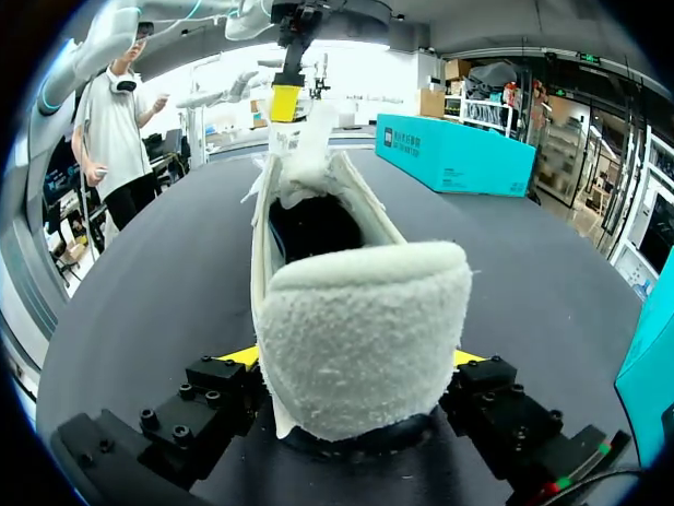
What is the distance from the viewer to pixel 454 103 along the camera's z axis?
3.279 meters

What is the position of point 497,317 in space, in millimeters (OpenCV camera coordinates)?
(138, 55, 157)

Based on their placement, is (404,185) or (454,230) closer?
(454,230)

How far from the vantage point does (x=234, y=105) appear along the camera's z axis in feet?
10.501

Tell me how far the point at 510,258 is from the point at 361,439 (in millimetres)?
274

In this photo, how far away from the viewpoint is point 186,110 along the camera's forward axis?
1.353m

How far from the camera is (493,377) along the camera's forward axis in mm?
57

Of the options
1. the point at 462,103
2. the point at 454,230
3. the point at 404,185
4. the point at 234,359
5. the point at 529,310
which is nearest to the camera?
the point at 234,359

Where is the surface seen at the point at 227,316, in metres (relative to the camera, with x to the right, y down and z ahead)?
(-0.091, 0.051, 0.169)

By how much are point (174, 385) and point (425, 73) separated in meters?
5.505

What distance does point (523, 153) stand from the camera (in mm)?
362

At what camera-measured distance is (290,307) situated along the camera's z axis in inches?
2.02

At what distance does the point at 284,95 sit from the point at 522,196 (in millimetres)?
591

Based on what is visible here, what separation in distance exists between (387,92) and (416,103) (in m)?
1.779

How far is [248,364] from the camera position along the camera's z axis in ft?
0.252

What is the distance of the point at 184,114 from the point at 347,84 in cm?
332.0

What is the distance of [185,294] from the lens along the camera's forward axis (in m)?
0.189

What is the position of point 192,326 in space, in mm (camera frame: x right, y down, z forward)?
(-122, 59, 158)

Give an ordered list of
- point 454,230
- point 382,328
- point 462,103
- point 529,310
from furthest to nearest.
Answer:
1. point 462,103
2. point 454,230
3. point 529,310
4. point 382,328

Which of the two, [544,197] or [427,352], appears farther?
[544,197]

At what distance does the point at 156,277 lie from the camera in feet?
0.687

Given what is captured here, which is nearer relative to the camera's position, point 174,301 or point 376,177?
point 174,301

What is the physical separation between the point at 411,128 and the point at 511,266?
0.370 meters
